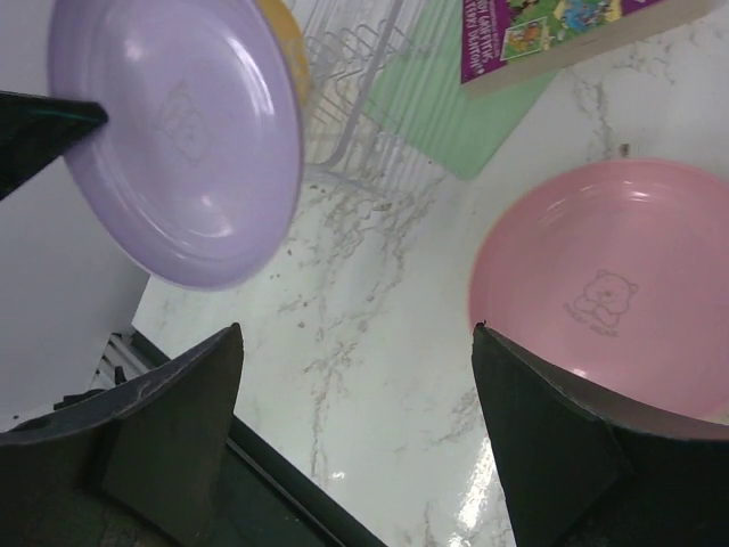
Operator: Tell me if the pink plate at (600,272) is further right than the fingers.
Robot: Yes.
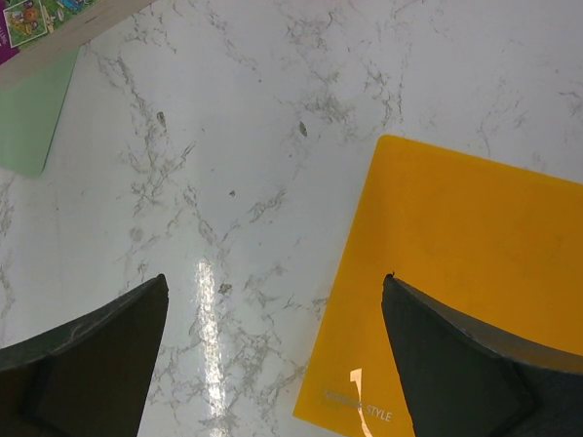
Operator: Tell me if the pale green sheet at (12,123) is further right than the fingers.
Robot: No.
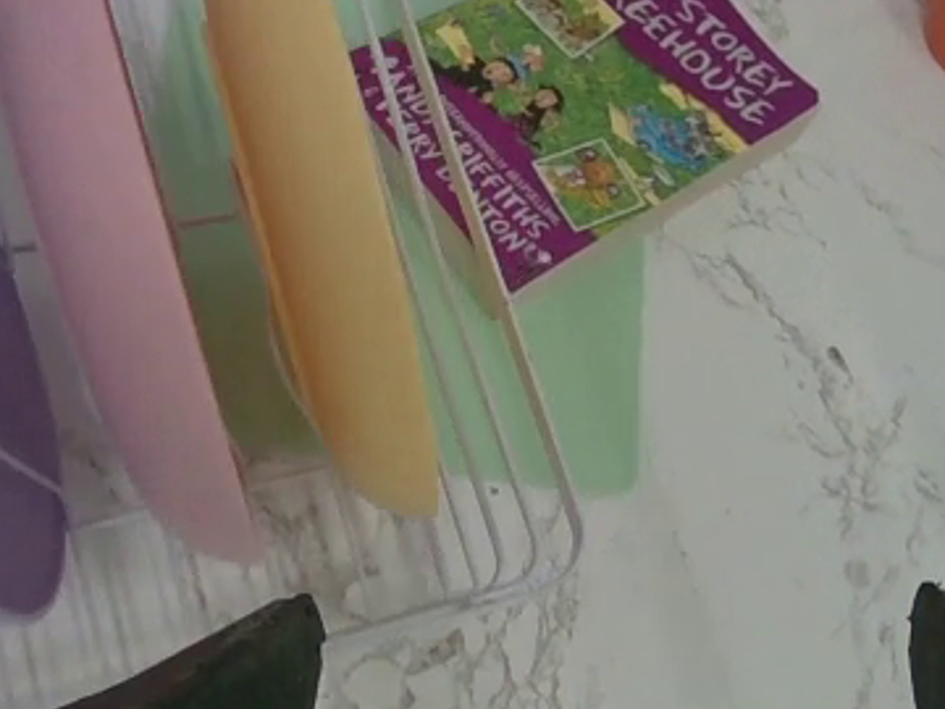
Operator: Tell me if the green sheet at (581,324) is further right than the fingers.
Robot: No.
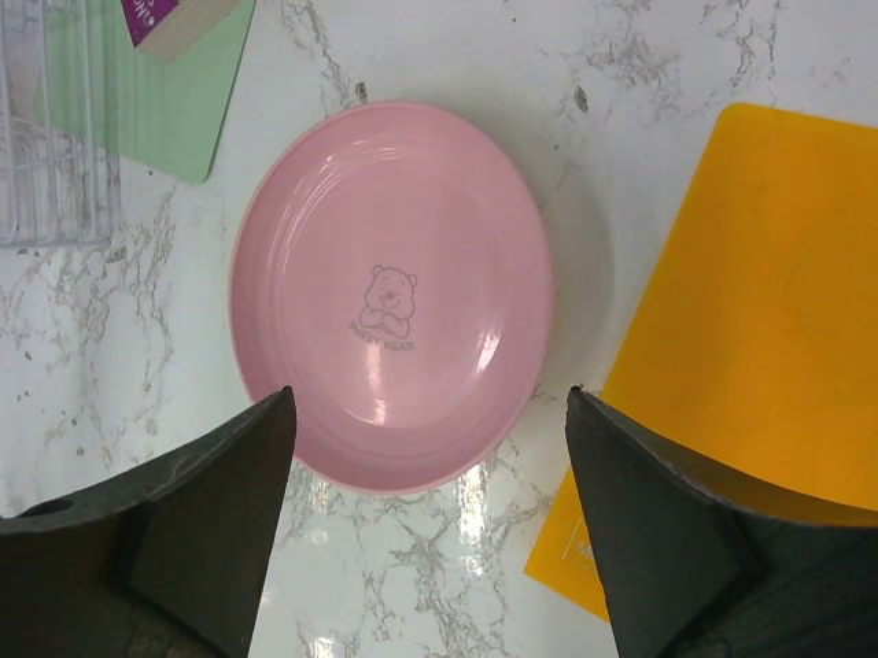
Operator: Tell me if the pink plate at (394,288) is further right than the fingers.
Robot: No.
